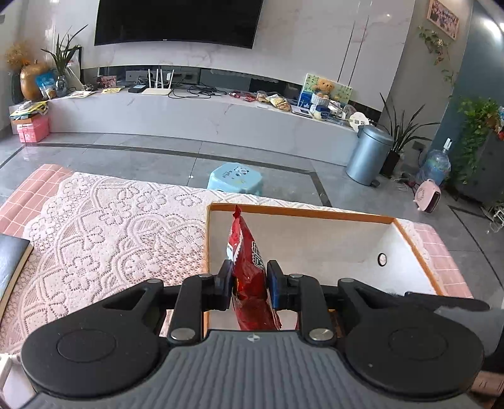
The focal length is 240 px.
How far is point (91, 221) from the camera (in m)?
0.340
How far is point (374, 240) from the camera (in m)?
0.350
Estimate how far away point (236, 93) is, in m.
1.598
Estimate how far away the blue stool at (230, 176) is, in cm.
105.7
